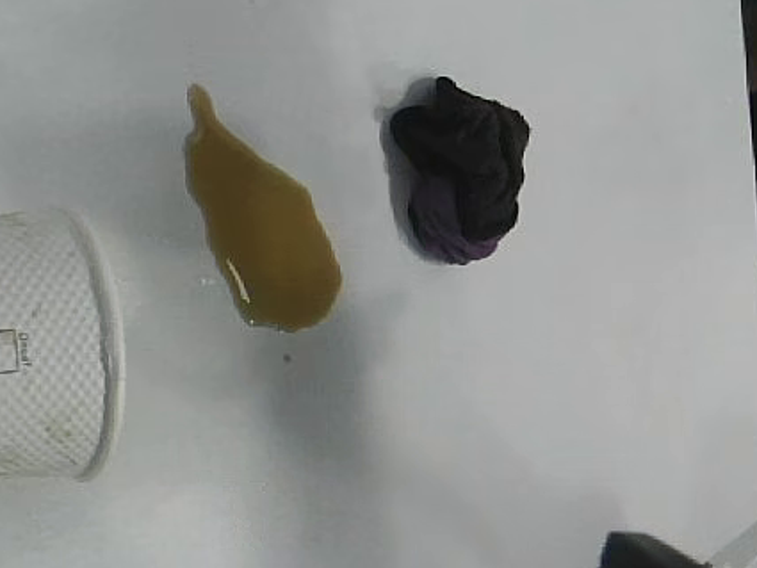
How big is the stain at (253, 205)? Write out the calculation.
Real size ≈ 10.9 cm
Opposite edges: (204, 89), (305, 327)
Size in pixels = √((305 − 204)² + (327 − 89)²) = 259 px
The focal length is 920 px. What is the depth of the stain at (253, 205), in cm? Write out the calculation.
Distance from the camera = focal length × real size ÷ size in pixels = 920 × 10.9 ÷ 259 = 38.7 cm
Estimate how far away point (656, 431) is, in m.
0.592
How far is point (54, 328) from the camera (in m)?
0.248
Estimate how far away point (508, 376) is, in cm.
49.8
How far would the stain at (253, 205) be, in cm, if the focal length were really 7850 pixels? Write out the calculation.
Distance from the camera = focal length × real size ÷ size in pixels = 7850 × 10.9 ÷ 259 = 330.4 cm
